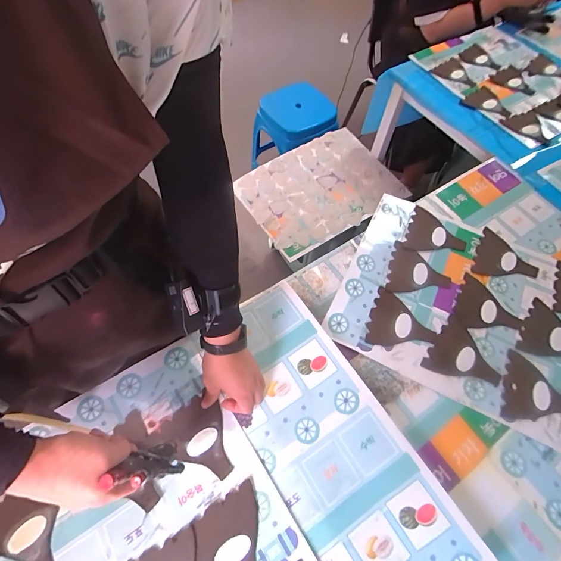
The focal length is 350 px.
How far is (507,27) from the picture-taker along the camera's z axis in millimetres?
1421

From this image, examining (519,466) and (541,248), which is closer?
(519,466)

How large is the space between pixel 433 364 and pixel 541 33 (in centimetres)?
143.2

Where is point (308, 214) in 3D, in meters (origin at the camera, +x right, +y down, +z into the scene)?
(0.095, -0.229, 1.195)

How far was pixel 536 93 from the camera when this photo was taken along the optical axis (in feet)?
3.906

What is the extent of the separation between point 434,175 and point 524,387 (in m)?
1.722

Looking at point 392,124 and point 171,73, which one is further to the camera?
point 392,124

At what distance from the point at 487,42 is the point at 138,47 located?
1618 mm

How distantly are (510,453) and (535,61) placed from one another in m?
1.464

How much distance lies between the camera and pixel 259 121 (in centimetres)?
156.8

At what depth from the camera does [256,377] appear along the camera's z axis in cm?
53.7

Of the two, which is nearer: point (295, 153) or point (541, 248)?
point (541, 248)

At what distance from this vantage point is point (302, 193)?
1251 millimetres

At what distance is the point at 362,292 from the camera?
69.3 cm

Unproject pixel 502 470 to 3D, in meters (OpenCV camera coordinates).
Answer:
(0.343, 0.293, 0.536)

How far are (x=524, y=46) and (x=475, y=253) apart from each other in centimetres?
103.3

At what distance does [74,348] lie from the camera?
0.390 m

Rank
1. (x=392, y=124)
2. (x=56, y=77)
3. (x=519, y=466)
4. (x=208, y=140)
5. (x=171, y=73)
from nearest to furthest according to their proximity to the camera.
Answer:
(x=56, y=77) → (x=171, y=73) → (x=208, y=140) → (x=519, y=466) → (x=392, y=124)

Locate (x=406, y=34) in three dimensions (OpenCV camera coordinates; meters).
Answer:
(0.547, -1.066, 1.505)

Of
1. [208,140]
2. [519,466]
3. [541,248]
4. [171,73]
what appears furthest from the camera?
[541,248]

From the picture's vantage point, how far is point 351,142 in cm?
141.1

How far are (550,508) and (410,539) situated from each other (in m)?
0.222

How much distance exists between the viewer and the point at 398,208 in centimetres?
82.3
